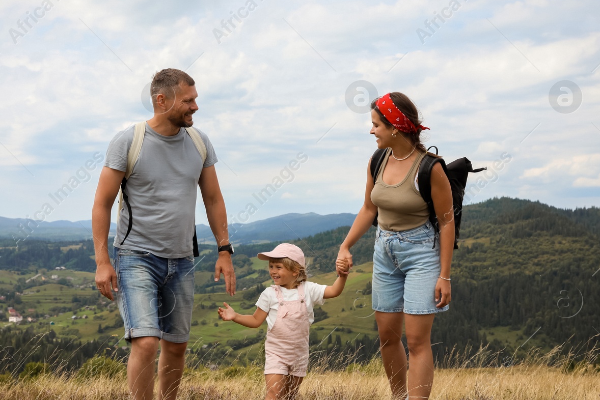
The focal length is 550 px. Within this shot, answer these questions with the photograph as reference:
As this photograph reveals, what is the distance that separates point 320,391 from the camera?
4950 millimetres

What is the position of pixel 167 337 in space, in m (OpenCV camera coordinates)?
(-0.98, 1.02, 4.06)

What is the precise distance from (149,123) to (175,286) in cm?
122

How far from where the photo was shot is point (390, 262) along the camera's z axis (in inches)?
161

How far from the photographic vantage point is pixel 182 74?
12.7 ft

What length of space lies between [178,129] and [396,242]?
5.85ft

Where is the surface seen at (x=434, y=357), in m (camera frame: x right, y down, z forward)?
(1.10, 1.30, 4.66)

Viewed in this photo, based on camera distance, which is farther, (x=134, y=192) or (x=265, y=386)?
(x=265, y=386)

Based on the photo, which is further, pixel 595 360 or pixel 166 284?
pixel 595 360

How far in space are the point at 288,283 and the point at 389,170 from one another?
1.10 m

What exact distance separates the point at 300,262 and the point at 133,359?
133cm

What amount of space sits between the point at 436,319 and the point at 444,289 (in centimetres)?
7333

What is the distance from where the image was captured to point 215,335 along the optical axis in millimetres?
59298

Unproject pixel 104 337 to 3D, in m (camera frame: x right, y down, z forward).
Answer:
(-25.92, 18.25, 71.78)

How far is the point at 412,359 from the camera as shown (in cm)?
400

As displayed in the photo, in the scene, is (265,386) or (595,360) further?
(595,360)

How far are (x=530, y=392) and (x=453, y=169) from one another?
2432 millimetres

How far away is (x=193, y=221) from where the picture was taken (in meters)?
4.11

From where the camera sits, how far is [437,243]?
13.1ft

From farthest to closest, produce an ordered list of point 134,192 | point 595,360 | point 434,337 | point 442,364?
point 434,337 → point 595,360 → point 442,364 → point 134,192

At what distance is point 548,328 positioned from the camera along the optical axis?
80.2 meters

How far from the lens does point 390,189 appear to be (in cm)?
396

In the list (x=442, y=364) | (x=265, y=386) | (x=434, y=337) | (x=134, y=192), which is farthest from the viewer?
(x=434, y=337)
